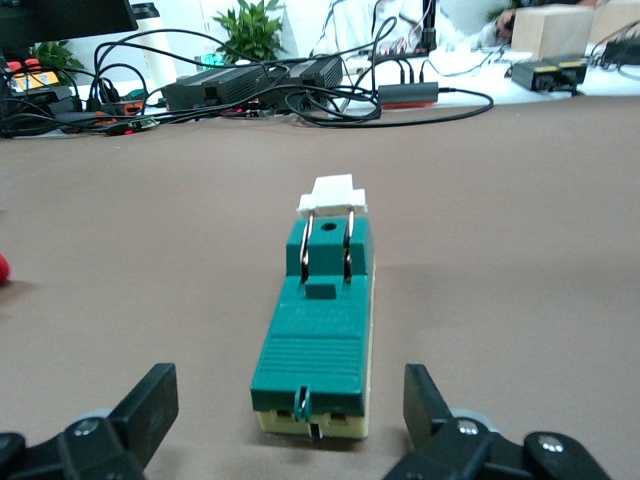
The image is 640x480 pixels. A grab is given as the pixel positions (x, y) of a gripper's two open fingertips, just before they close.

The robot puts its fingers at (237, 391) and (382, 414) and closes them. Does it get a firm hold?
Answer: No

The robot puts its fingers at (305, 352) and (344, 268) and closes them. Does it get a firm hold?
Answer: No

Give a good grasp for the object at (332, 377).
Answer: [[266, 303], [391, 305]]

